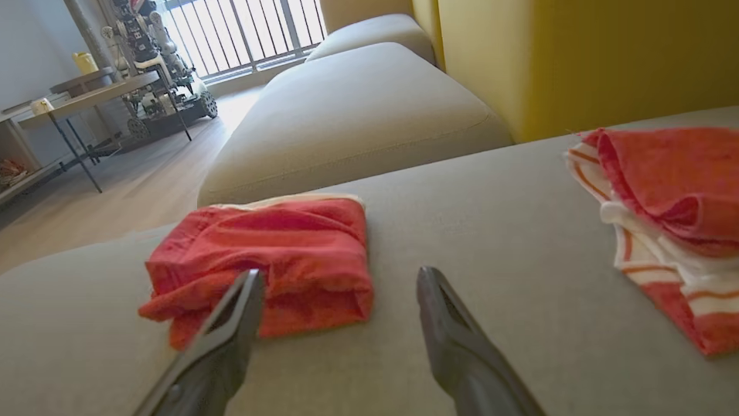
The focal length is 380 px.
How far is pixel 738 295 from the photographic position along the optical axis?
0.619 feet

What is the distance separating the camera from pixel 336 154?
0.654 metres

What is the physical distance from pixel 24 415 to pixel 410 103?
70.0cm

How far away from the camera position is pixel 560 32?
1.805 ft

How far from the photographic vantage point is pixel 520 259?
0.256 meters

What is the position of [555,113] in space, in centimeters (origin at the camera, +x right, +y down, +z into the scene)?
(27.2, -13.7, 60.1)

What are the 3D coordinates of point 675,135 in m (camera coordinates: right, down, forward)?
(0.207, -0.048, 0.278)

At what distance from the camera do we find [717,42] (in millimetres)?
520

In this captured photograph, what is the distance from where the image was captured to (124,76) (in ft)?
9.139

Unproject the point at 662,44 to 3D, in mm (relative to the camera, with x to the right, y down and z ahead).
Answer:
(372, -207, 528)

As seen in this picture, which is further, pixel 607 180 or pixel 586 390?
pixel 607 180

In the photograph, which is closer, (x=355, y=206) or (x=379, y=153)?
(x=355, y=206)

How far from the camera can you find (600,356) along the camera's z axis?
18.9cm

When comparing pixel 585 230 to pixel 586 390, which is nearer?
pixel 586 390

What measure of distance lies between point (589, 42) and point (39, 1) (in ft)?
12.911

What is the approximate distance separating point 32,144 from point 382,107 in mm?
2545

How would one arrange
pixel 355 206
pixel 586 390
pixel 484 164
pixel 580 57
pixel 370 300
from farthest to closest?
pixel 580 57 → pixel 484 164 → pixel 355 206 → pixel 370 300 → pixel 586 390

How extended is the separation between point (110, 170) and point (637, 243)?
9.324 feet

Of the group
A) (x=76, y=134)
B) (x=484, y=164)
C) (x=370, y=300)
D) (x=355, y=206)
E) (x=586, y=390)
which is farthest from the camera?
(x=76, y=134)

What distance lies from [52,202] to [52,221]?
39.8 centimetres

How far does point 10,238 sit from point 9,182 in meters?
0.525

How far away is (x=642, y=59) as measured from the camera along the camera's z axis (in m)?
0.539

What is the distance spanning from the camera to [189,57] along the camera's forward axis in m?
3.877
